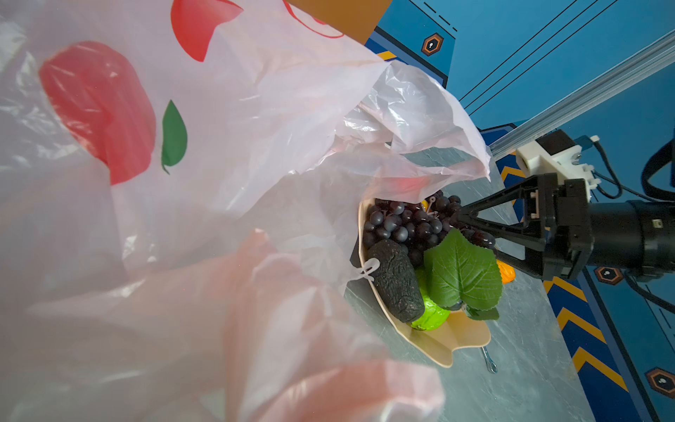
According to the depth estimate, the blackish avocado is 259 mm from the camera.
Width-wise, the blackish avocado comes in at 45 mm.
